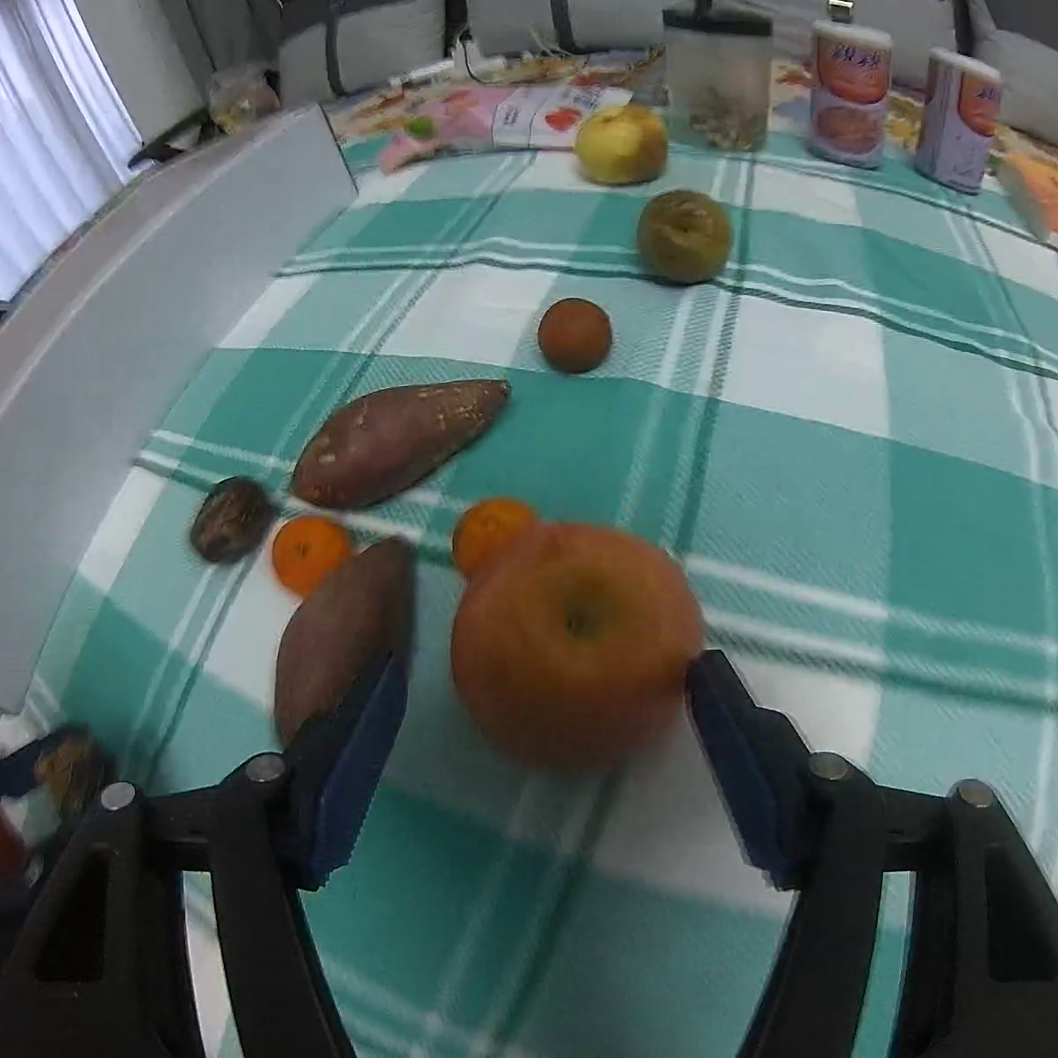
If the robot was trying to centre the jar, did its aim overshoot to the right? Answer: No.
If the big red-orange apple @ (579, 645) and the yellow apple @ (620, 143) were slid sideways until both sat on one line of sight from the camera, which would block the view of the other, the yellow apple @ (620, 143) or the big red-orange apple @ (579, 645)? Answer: The big red-orange apple.
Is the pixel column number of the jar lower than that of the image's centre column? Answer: No.
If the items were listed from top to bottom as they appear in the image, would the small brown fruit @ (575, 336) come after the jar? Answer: Yes.
